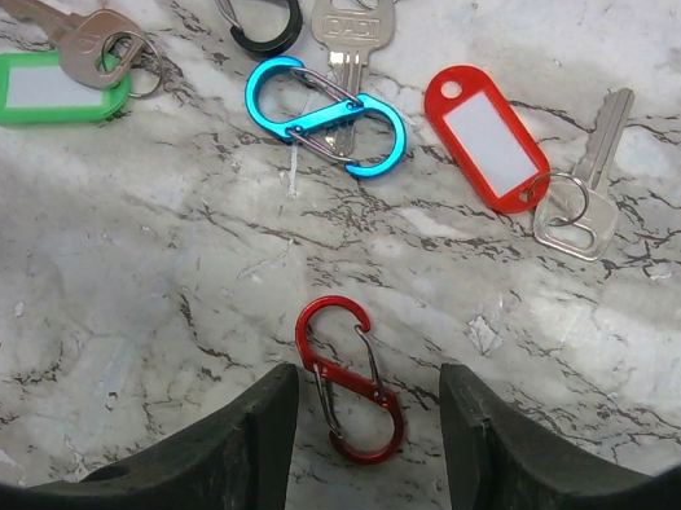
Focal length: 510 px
Q1. From where this photo was taken, how far away is the metal key at (554, 211)?
A1. 15.0 centimeters

Q2. What's the grasp width for the red tag at (491, 146)?
A2. 2.2 centimeters

Q3. I'd like the real length of the blue carabiner, please.
A3. 5.1 centimeters

Q4. I need the actual distance from the blue carabiner at (347, 108) to the green tag at (22, 88), not the on-screen one.
A4. 10.1 centimeters

Q5. would the blue carabiner be more than 3.8 centimeters across
A5. No

Q6. Estimate the actual length of the red tag at (491, 146).
A6. 4.9 centimeters

